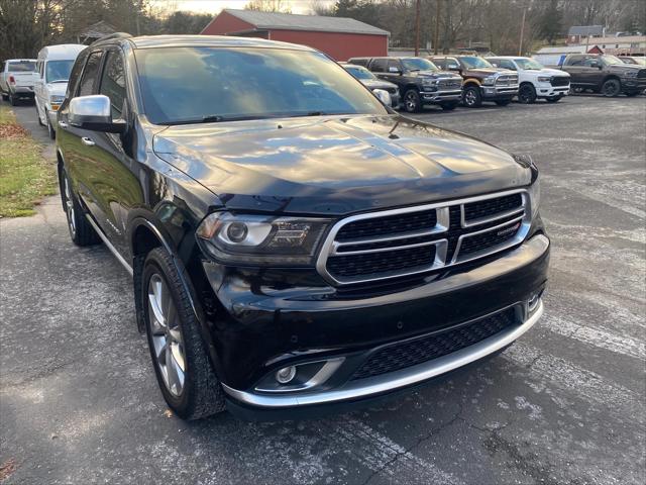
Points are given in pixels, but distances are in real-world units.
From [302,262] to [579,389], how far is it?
195 cm

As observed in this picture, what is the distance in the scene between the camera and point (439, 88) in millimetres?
19016

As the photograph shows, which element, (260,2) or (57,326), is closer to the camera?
(57,326)

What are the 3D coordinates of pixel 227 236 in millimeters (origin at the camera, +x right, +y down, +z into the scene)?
(-379, -22, 2172)

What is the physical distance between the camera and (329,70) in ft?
14.0

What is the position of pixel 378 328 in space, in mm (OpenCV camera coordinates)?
(219, 343, 2174)

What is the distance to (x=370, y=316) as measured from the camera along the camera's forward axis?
2.15 meters

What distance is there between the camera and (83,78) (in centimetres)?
488

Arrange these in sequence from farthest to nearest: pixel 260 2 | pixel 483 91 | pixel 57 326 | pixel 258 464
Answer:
pixel 260 2 > pixel 483 91 > pixel 57 326 > pixel 258 464

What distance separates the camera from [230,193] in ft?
7.27

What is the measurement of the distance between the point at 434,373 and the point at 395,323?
1.14 feet

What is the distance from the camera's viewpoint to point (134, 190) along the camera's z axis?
9.84ft

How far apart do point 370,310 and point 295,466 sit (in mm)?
883

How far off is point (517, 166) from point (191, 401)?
1970 mm

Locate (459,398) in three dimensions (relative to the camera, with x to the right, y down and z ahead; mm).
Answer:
(746, 851, 2982)

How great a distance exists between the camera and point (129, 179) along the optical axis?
310 centimetres

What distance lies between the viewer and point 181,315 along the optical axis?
241 centimetres

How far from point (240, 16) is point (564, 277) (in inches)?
1718

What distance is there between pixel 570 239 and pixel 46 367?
491 cm

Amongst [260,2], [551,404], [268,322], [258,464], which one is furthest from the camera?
[260,2]

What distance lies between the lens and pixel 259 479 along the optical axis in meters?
2.41

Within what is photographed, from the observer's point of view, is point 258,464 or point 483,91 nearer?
point 258,464

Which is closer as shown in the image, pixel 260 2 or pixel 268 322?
pixel 268 322
